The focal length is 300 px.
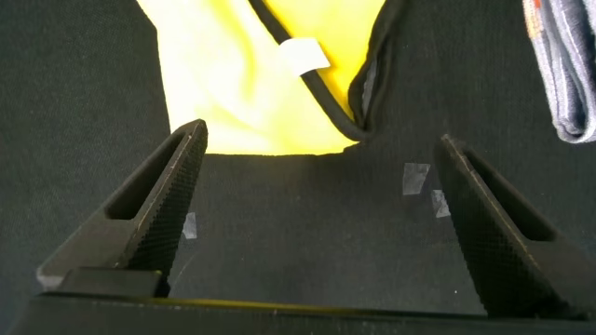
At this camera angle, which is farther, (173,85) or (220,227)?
(220,227)

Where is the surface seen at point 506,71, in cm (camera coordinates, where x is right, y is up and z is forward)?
(16.0, 7.1, 22.2)

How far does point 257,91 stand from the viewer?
188 millimetres

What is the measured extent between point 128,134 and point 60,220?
11.1 cm

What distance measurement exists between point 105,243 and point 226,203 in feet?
0.646

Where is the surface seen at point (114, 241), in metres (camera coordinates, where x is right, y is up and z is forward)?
(-0.041, -0.017, 0.068)

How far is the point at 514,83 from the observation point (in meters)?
0.224

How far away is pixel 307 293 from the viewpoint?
0.288m

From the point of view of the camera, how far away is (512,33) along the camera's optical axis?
0.704 feet

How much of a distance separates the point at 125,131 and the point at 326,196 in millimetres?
177

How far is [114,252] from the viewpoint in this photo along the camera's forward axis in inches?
2.59

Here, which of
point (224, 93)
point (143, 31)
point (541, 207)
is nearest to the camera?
point (224, 93)

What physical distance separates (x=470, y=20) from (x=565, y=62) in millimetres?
75

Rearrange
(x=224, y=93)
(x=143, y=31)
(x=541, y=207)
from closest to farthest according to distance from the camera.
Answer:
(x=224, y=93)
(x=143, y=31)
(x=541, y=207)

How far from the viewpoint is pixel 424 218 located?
0.854 feet

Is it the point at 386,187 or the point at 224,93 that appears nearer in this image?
the point at 224,93

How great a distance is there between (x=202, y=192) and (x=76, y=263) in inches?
7.90

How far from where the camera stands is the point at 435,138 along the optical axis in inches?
9.43

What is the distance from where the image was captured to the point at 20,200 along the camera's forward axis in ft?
0.882

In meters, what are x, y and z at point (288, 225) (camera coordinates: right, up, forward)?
(-0.004, -0.053, 0.268)

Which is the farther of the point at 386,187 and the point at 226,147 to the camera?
the point at 386,187

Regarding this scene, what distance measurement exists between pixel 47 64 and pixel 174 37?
0.140 meters

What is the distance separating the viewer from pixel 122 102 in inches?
9.48
